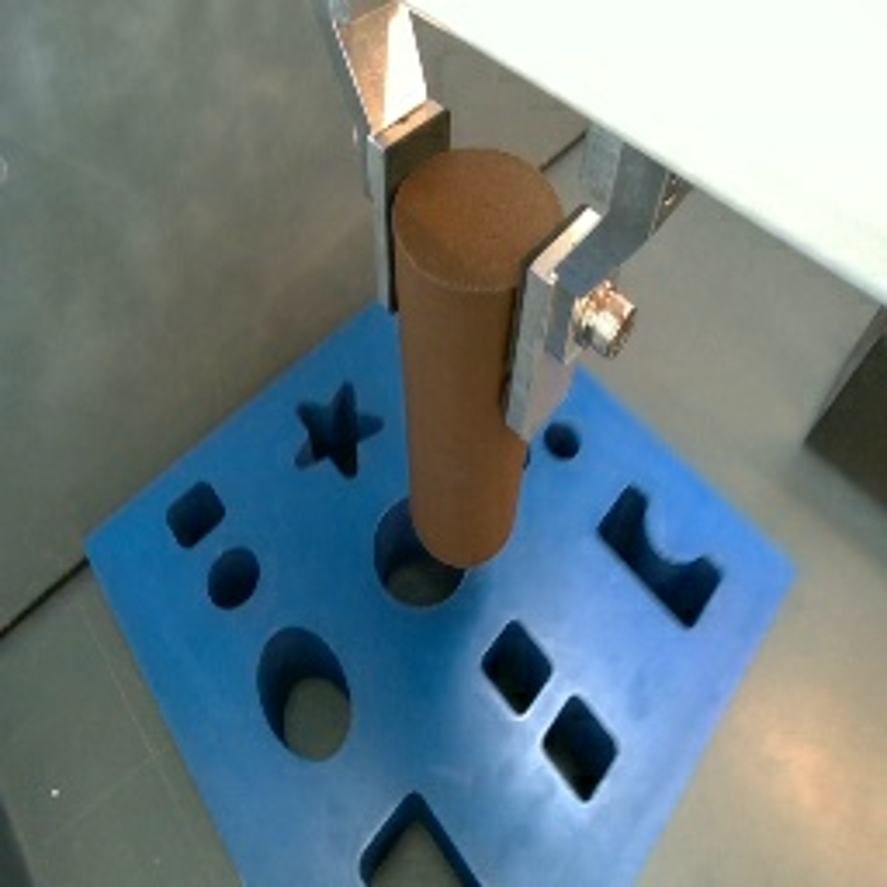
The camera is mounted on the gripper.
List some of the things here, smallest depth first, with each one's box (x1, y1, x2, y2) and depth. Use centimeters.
blue shape sorting board: [87, 308, 790, 887], 21.1 cm
dark gray block: [807, 312, 887, 506], 31.1 cm

